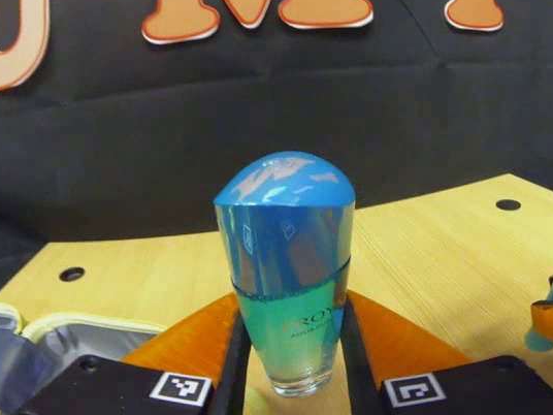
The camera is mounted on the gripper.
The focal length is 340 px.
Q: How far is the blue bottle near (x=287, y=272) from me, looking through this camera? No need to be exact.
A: The blue bottle near (x=287, y=272) sits about 10 centimetres away.
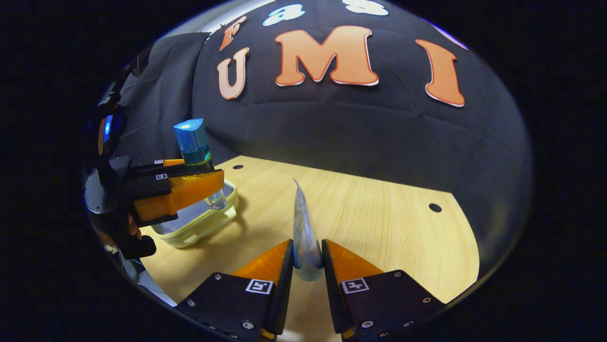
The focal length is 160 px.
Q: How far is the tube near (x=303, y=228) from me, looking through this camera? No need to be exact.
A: The tube near (x=303, y=228) sits about 12 centimetres away.
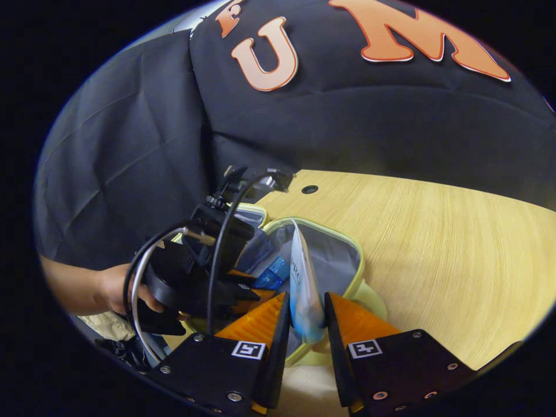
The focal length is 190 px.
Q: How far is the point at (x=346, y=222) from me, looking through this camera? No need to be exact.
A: The point at (x=346, y=222) sits about 38 centimetres away.
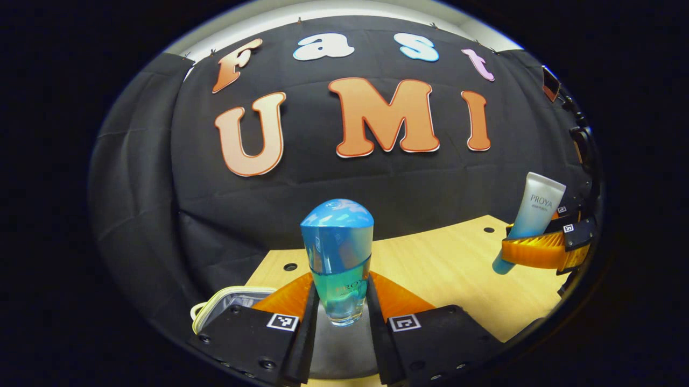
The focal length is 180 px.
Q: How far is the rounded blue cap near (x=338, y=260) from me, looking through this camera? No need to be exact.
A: The rounded blue cap near (x=338, y=260) sits about 9 centimetres away.
